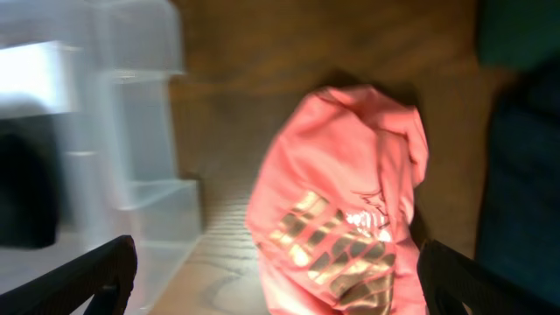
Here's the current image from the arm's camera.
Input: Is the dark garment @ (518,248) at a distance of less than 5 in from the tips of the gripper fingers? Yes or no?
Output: no
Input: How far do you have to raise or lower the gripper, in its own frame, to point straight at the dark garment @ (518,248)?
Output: down 3.1 in
